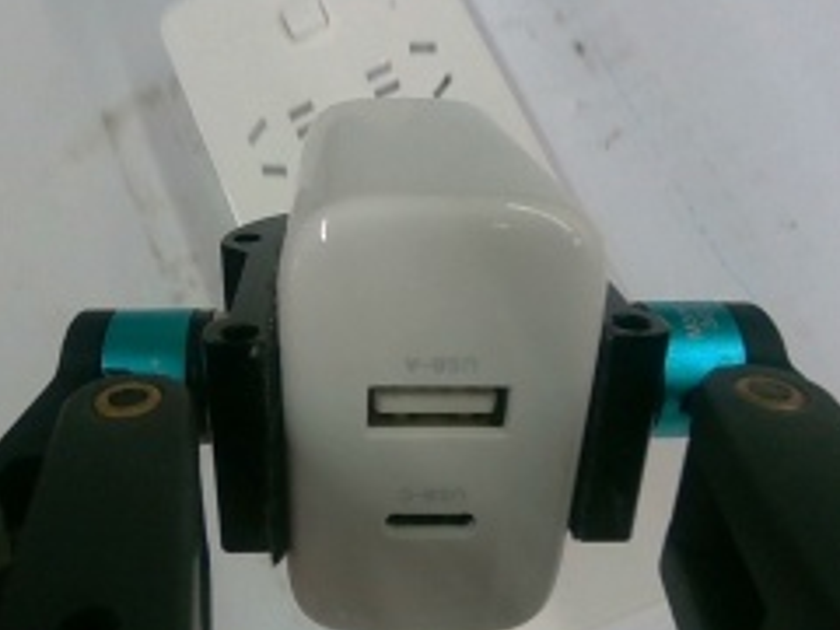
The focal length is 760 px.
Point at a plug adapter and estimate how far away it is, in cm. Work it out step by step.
Location: (442, 260)
Opposite edges: (281, 367), (593, 367)
Apparent size = 593 - 281 = 312 px
Physical size ~ 3.3 cm
Distance from the camera = focal length * physical size / apparent size = 760 * 3.3 / 312 = 8.0 cm
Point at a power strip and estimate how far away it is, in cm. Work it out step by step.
Location: (334, 26)
Opposite edges: (214, 158), (473, 29)
Apparent size = sqrt((473 - 214)**2 + (158 - 29)**2) = 289 px
Physical size ~ 8.4 cm
Distance from the camera = focal length * physical size / apparent size = 760 * 8.4 / 289 = 22.1 cm
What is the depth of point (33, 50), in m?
0.28
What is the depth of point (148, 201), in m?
0.26
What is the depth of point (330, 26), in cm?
22.5
